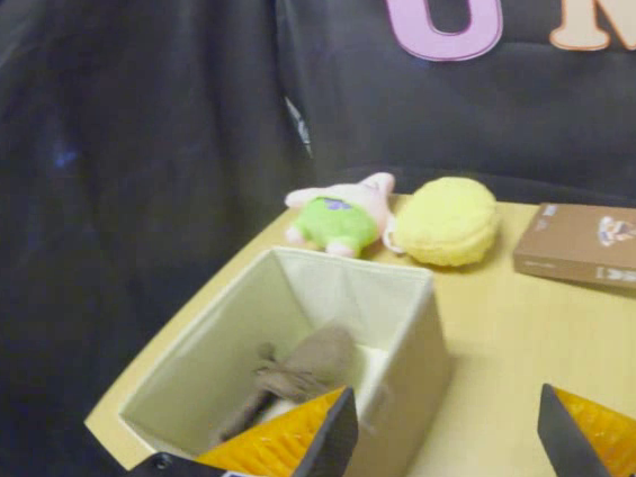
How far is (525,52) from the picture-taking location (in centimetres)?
58.8

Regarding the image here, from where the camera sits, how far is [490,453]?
0.901 ft

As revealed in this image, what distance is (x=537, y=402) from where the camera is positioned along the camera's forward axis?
300 mm

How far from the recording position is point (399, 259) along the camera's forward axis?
23.12 inches

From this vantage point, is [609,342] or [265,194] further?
[265,194]

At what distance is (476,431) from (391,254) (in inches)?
14.29

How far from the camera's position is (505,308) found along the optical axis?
42.6cm

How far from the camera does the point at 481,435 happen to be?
0.972 ft

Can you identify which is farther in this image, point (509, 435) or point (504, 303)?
point (504, 303)

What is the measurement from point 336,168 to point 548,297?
79.1 centimetres

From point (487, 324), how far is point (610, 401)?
7.57 inches

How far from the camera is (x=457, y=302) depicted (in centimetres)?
46.8

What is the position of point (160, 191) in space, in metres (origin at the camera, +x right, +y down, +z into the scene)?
(-0.360, -0.116, 0.766)

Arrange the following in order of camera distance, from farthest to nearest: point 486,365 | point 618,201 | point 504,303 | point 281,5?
point 281,5 → point 618,201 → point 504,303 → point 486,365

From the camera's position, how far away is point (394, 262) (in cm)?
58.6

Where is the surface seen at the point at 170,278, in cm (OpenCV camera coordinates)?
(-34.9, 9.6, 80.6)

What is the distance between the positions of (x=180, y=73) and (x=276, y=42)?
0.323m

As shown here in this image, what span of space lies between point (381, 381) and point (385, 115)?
2.724 feet

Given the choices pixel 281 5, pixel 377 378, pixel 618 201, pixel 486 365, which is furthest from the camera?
pixel 281 5

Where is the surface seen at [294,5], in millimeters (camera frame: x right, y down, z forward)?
(-142, -736, 848)

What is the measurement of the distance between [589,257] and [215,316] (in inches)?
18.25

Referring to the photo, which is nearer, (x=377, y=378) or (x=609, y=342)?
(x=377, y=378)

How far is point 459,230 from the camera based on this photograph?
480mm
